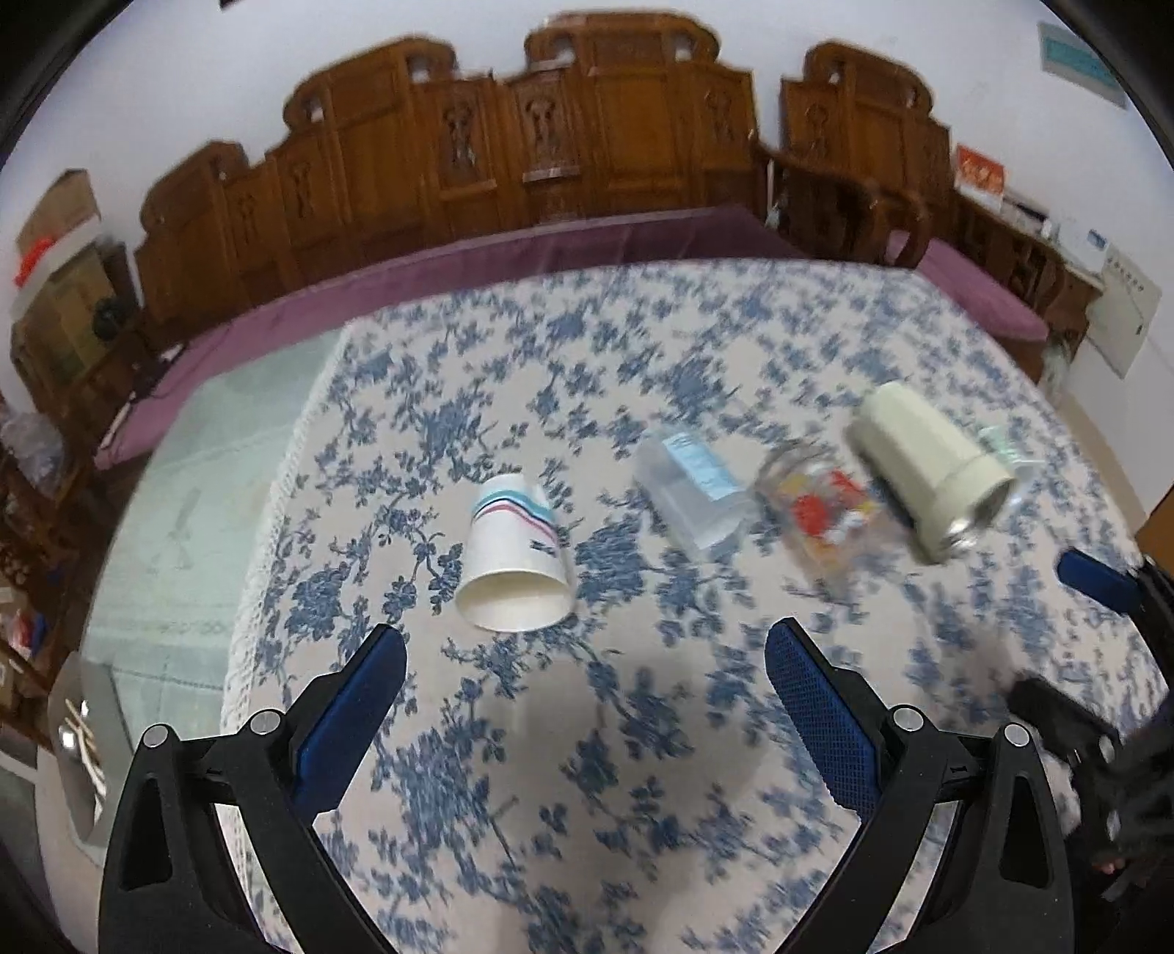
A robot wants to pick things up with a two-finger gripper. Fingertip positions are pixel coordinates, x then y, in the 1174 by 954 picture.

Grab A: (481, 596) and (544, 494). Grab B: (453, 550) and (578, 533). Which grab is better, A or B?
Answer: B

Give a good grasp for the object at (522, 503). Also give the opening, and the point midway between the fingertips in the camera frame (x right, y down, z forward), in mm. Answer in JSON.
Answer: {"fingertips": [[455, 557], [572, 532]], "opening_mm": 79, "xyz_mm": [-47, 30, 285]}

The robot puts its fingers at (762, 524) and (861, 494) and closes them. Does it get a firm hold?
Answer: Yes

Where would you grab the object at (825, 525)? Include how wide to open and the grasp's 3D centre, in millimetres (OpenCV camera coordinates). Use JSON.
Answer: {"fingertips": [[794, 563], [881, 537]], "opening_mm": 74, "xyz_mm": [167, 33, 261]}

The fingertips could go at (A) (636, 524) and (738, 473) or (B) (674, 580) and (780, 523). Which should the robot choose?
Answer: A

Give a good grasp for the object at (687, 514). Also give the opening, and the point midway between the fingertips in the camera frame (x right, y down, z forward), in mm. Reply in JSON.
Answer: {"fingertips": [[634, 517], [737, 473]], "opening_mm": 85, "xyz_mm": [71, -3, 307]}

